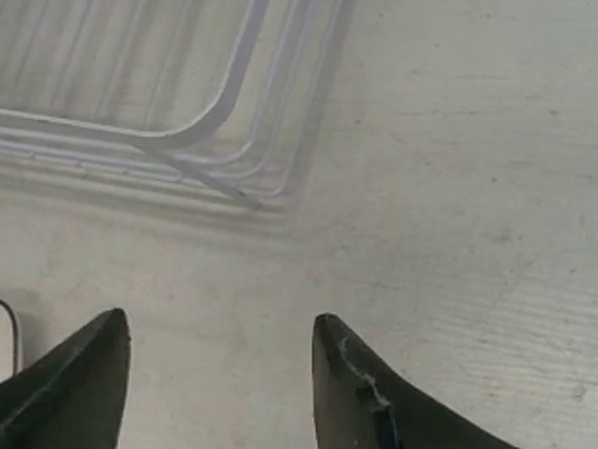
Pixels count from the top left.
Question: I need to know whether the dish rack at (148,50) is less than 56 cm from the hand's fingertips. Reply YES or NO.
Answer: YES

